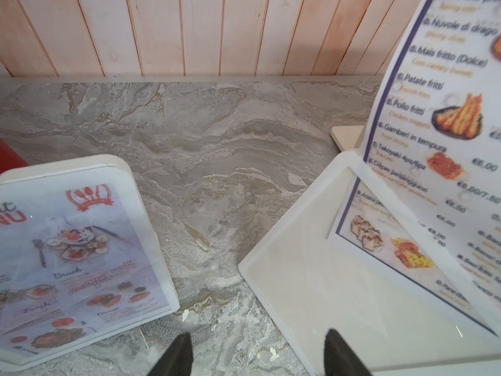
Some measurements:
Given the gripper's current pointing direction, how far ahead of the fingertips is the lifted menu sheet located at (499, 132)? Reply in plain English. The lifted menu sheet located at (499, 132): 2 inches.
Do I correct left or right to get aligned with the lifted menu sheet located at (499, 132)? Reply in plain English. Right.
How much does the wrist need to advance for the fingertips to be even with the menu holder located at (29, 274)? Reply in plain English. 2 inches more.
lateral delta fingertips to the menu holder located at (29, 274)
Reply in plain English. 6 inches to the left, roughly.
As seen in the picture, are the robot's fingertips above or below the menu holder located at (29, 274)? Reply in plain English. In the picture, the robot's fingertips are below the menu holder located at (29, 274).
